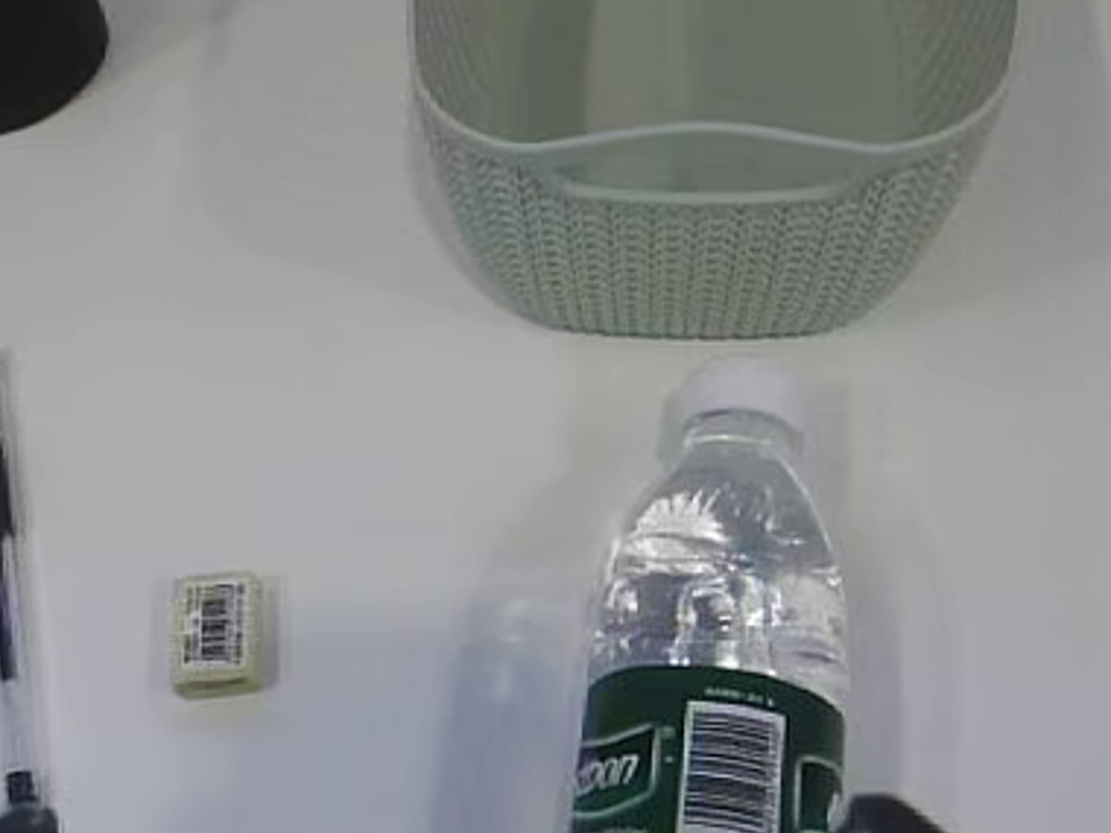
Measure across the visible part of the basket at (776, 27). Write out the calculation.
Actual span ~ 13.3 cm
Opposite edges: (422, 118), (992, 118)
Span in pixels = 992 - 422 = 570 px
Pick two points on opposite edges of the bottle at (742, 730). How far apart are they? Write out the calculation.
Actual span ~ 5.5 cm
Opposite edges: (586, 716), (839, 740)
Span in pixels = sqrt((839 - 586)**2 + (740 - 716)**2) = 254 px
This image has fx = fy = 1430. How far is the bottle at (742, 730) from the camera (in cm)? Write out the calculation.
Distance from the camera = focal length * actual span / span in pixels = 1430 * 5.5 / 254 = 31.0 cm
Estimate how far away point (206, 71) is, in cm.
49.6
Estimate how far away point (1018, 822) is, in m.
0.347
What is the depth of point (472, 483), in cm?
40.8
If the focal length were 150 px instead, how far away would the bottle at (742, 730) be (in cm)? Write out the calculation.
Distance from the camera = focal length * actual span / span in pixels = 150 * 5.5 / 254 = 3.2 cm
